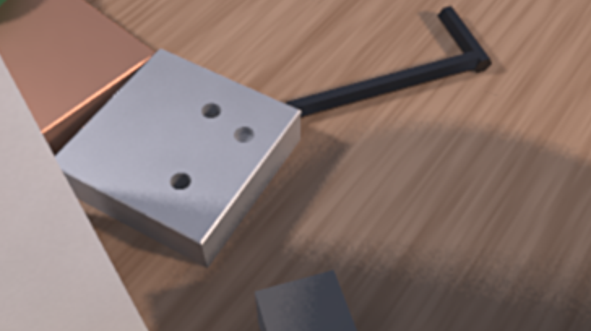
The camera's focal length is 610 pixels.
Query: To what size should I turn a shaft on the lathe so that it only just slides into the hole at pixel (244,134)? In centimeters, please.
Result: 0.7
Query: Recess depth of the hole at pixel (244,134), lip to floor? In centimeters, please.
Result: 0.4
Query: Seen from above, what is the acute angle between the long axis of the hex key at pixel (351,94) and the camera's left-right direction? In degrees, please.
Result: 21
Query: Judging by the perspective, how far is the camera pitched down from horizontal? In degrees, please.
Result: 54
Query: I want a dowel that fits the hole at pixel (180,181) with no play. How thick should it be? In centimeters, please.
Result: 0.7
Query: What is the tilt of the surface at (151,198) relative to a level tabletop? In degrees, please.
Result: 0
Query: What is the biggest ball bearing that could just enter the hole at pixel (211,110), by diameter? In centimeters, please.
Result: 0.7
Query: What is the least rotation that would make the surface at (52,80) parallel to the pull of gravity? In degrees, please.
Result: 90
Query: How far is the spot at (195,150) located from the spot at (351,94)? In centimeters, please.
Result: 6.6
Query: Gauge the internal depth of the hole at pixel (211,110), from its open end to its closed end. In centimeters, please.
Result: 0.6
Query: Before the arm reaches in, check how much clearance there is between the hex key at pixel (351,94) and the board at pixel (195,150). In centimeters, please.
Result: 0.4
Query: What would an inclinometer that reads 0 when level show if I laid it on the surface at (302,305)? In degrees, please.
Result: 0
